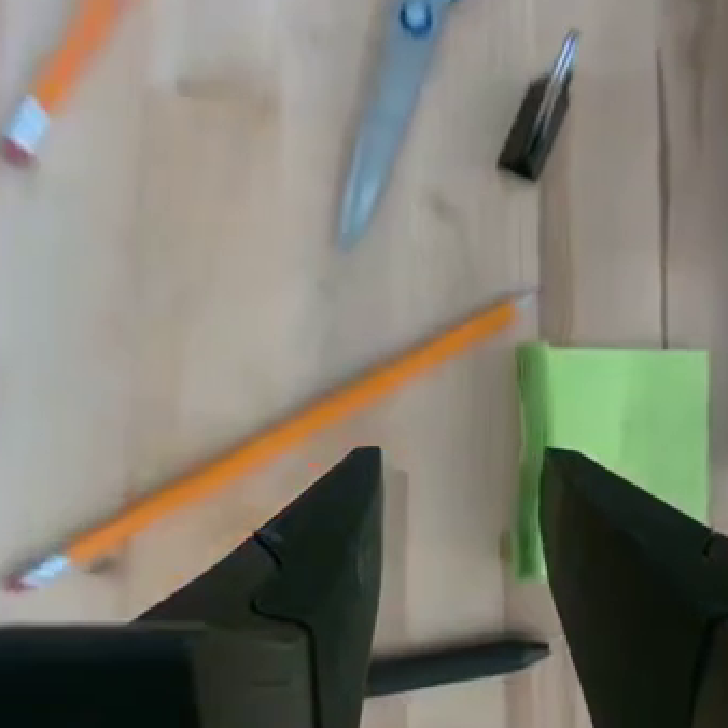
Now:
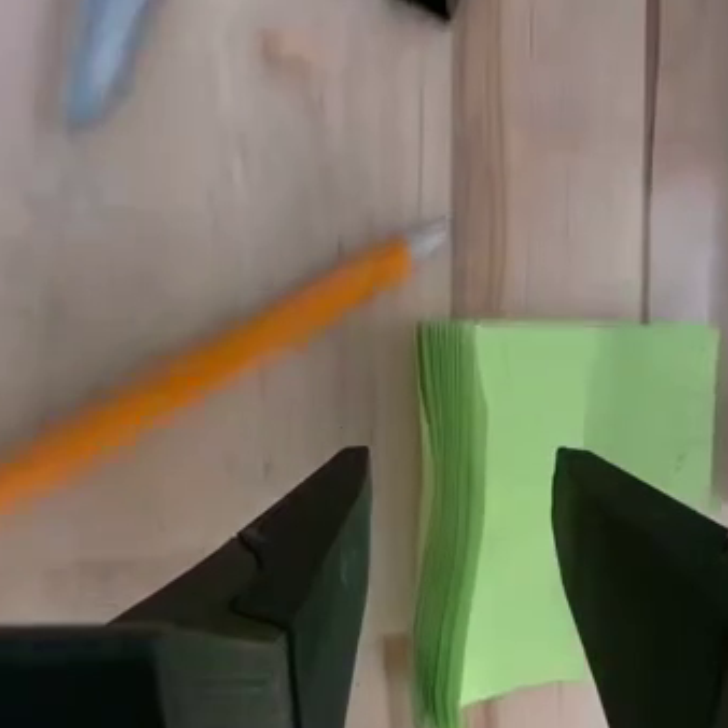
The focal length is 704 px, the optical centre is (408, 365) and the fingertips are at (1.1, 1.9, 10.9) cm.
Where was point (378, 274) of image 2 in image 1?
[496, 318]
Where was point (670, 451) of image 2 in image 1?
[683, 427]
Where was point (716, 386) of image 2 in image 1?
[709, 388]
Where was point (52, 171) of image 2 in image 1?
[334, 268]
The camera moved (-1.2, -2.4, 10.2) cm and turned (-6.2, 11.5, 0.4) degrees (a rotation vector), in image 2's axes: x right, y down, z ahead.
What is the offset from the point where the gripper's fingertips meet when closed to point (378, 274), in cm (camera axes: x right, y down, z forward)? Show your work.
Same point in image 1: (496, 318)
Lens distortion: small, but the point shifts too little to triangulate reliably
Estimated depth ≈ 12.7 cm
Right of the camera = (x - centre x) · depth / focal length = (378 - 408) · 12.7 / 704 = -0.5 cm
Down from the camera = (y - centre y) · depth / focal length = (274 - 365) · 12.7 / 704 = -1.6 cm
From the fingertips = (right, down, depth) - fingertips = (-0.5, -1.6, 12.7) - (1.1, 1.9, 10.9) = (-1.6, -3.5, 1.8) cm
Would closing now pinch that exact spot? no
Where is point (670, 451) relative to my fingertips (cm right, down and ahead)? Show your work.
Same point in image 1: (683, 427)
Lens distortion: small
With the camera's turn undone = (683, 427) rotated by (6.2, -11.5, -0.4) degrees = (529, 348)
Disparity in x = 529 - 670 = -141 px
Pixels from centre = 529 - 408 = 121 px
Depth = (focal length · move right - pixels from centre · move ahead) / disparity = (704 · (-1.2) - 121 · 10.2) / (-141) = (-844.8 - 1234.2) / (-141) = -2079 / (-141) = 14.7 cm
Right of the camera = (x - centre x) · depth / focal length = (670 - 408) · 14.7 / 704 = 5.5 cm
Down from the camera = (y - centre y) · depth / focal length = (451 - 365) · 14.7 / 704 = 1.8 cm
From the fingertips = (right, down, depth) - fingertips = (5.5, 1.8, 14.7) - (1.1, 1.9, 10.9) = (4.4, -0.1, 3.8) cm
Would closing now pinch that exact spot? no
